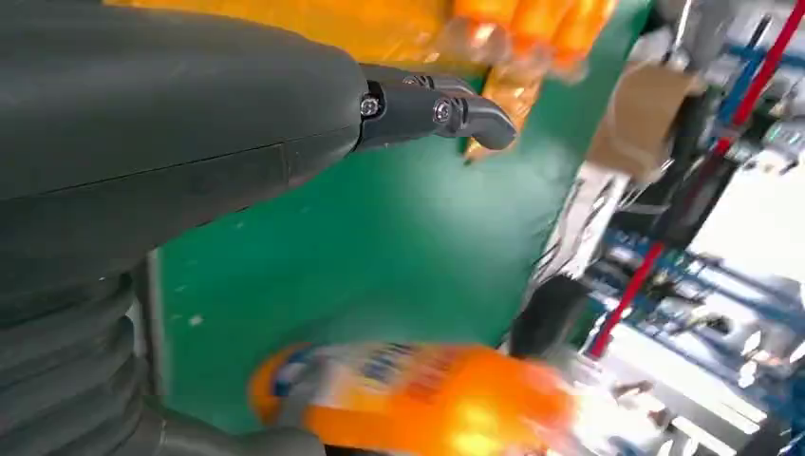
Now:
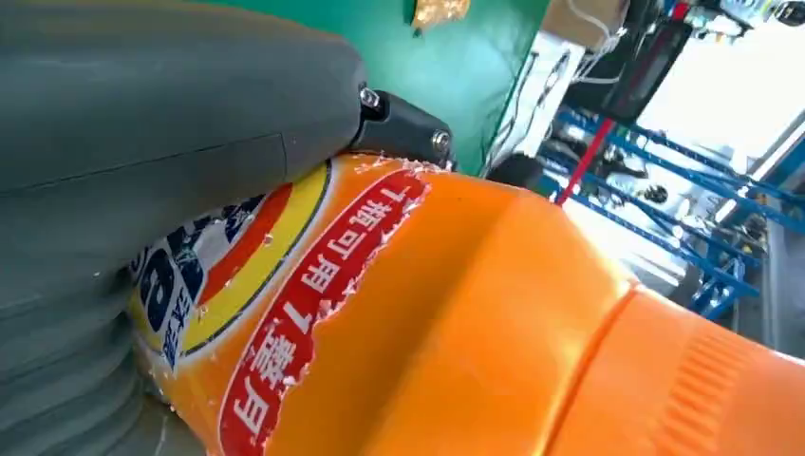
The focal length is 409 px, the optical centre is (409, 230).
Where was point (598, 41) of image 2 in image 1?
[644, 173]
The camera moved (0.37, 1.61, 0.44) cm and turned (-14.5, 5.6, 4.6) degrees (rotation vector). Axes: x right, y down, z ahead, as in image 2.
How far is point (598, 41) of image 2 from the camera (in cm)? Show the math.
In image 1: (644, 173)
Lens distortion: small
Corrected for the turn = (644, 173) rotated by (14.5, -5.6, -4.6) degrees = (599, 49)
Disparity in y = 49 - 41 = 8 px, too small to triangulate
Depth by eye ≈ 75.9 cm
